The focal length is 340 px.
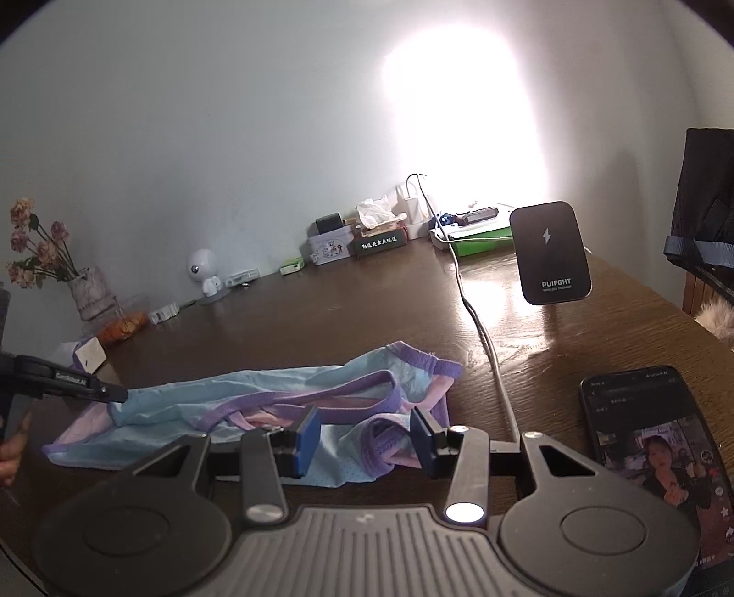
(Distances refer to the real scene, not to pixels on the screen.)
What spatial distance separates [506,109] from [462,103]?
0.11 m

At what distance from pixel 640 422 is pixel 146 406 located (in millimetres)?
433

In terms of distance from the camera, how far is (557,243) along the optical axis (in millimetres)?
251

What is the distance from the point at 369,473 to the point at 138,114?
1075 millimetres

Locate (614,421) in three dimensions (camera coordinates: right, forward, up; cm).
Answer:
(13.2, 14.3, -4.7)

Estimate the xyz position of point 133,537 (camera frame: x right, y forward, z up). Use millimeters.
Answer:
(-42, 42, -36)

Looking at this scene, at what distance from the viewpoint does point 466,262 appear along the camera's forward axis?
0.47 m

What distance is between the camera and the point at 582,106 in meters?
0.57

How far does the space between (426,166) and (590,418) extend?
692 millimetres

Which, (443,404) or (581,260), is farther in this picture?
(581,260)

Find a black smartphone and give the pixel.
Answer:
(652, 455)

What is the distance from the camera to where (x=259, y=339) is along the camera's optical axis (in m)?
0.45

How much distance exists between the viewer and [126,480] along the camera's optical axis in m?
0.06

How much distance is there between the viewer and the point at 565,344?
0.24m

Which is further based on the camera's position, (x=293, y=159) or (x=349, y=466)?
(x=293, y=159)

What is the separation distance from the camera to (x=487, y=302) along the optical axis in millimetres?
343

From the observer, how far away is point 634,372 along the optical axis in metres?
0.16

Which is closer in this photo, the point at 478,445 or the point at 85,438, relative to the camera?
the point at 478,445
